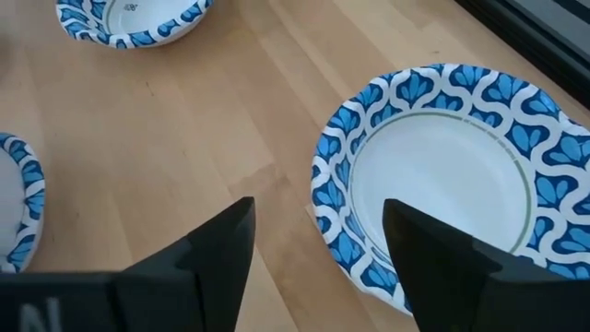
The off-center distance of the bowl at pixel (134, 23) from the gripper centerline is 20.0 cm to the left.
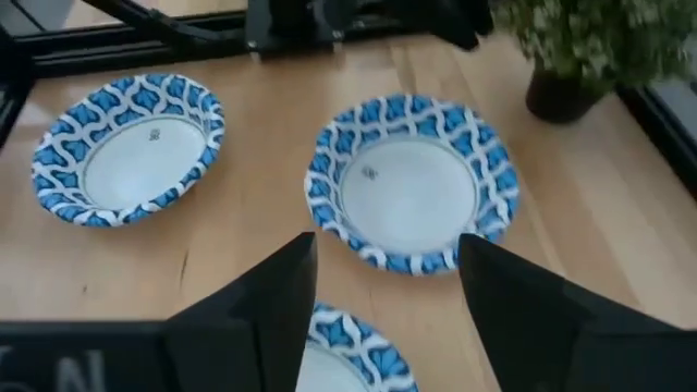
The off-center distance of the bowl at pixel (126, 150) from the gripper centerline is 25.7 cm to the left.
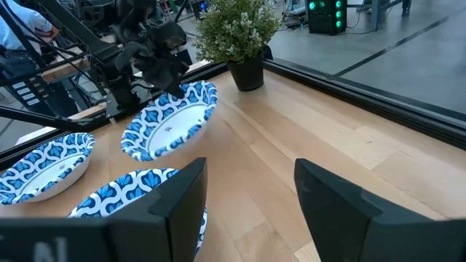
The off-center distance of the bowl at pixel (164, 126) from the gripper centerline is 14.8 cm to the left.
